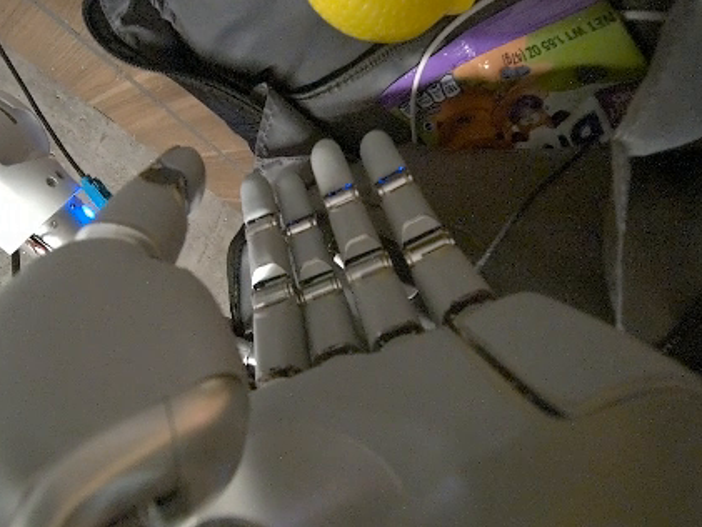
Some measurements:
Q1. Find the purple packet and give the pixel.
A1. (537,94)

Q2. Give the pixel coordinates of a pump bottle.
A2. I can't see the pump bottle here.

